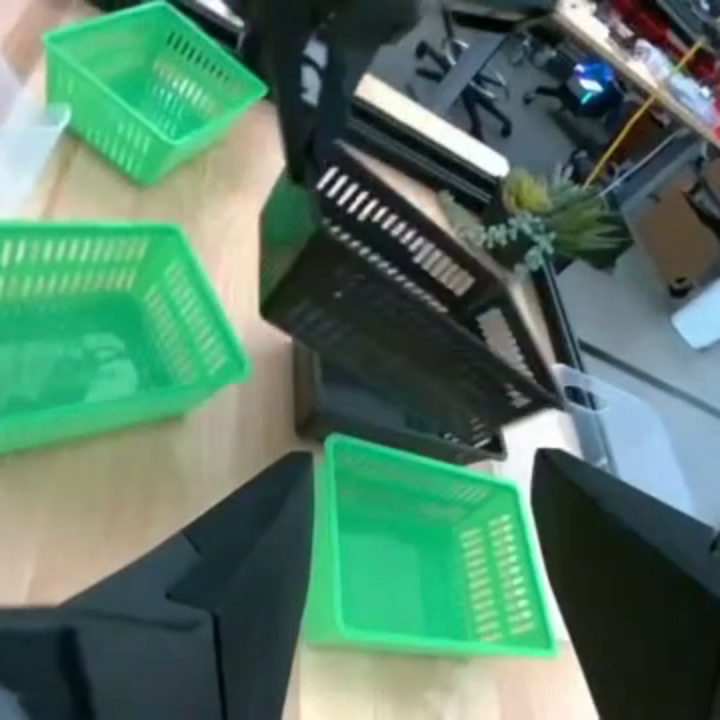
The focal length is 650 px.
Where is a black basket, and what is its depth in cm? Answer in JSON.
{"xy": [381, 293], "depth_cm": 25.2}
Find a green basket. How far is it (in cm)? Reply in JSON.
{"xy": [79, 341], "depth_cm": 37.3}
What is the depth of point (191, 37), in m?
0.53
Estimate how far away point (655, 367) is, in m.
2.83
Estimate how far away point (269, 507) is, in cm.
8.1
